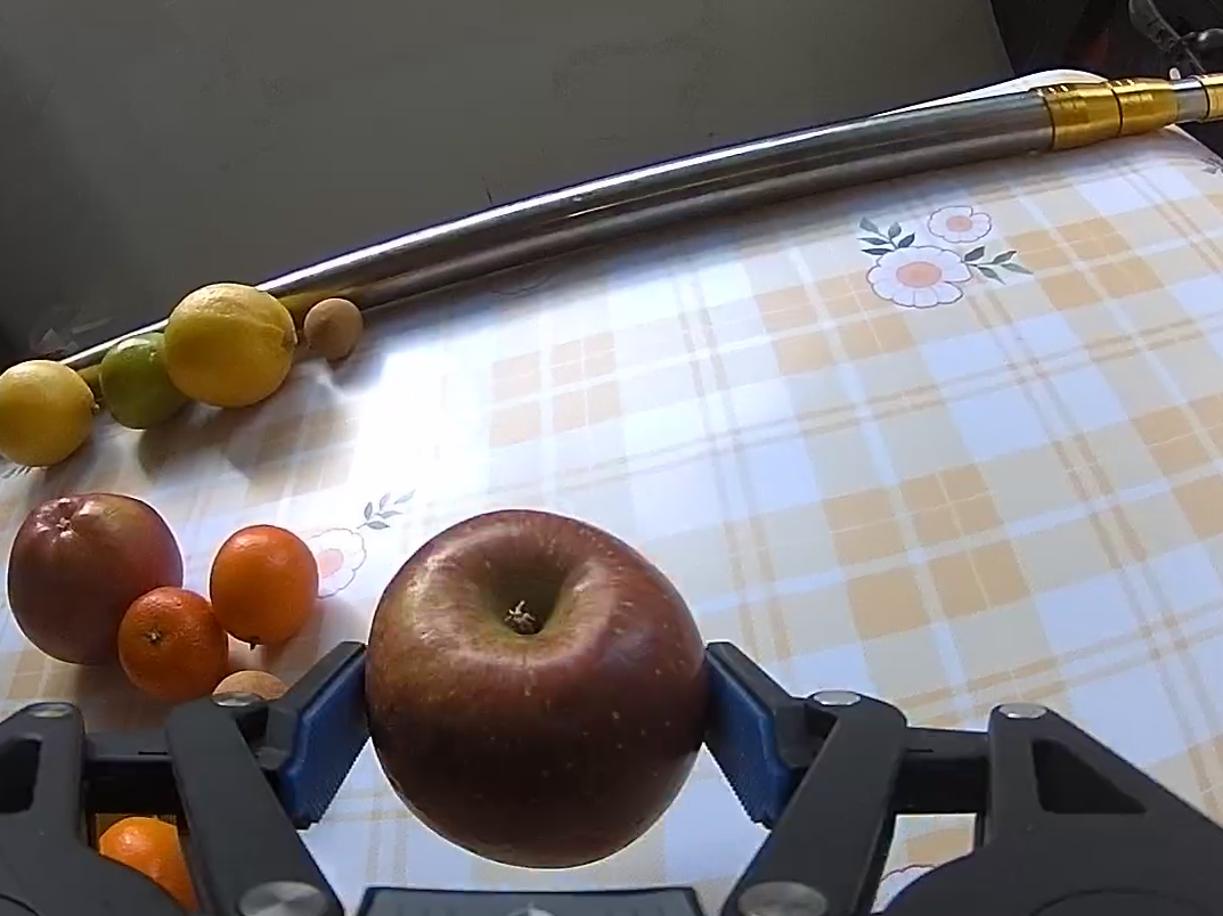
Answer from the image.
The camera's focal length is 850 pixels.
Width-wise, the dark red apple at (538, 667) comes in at 0.050 m.
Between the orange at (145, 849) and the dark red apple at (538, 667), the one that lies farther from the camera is the orange.
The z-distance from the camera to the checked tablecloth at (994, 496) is 0.220 m.
